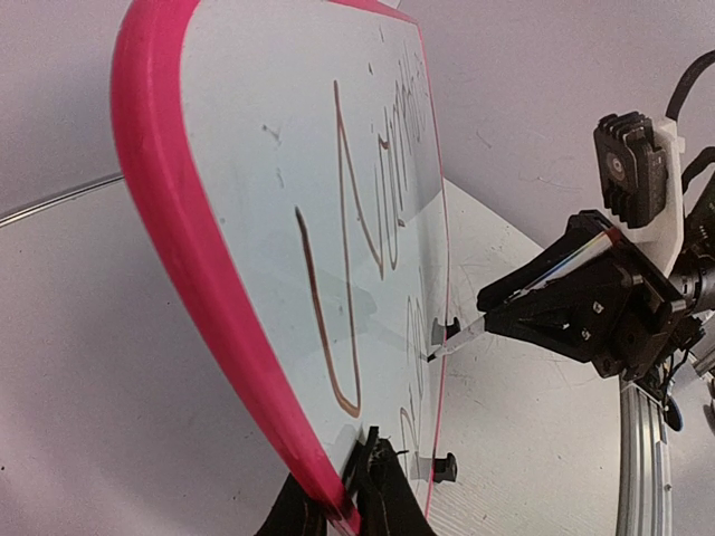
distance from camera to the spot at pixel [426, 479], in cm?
25.9 cm
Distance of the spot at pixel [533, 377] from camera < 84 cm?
Yes
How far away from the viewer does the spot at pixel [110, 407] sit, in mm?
222 mm
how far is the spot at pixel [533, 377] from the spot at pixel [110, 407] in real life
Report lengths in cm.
43.7 cm
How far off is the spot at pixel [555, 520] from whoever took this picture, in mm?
266 mm
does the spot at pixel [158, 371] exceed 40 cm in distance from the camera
No
